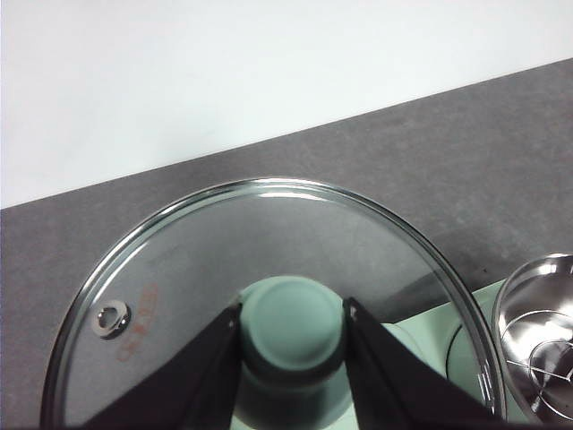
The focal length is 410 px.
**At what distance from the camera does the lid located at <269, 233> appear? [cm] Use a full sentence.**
The lid located at <269, 233> has a depth from the camera of 17.8cm.

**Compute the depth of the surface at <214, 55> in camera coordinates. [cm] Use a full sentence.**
Along the camera's viewing axis, the surface at <214, 55> is 44.4cm out.

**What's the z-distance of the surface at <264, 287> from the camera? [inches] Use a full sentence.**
The surface at <264, 287> has a depth from the camera of 4.4in.

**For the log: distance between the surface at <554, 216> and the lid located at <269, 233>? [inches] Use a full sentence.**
A string stretched from the surface at <554, 216> to the lid located at <269, 233> would measure 18.8in.

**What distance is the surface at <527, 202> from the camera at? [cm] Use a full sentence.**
From the lens, the surface at <527, 202> is about 52.5cm away.

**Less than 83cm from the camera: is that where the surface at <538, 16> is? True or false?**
true

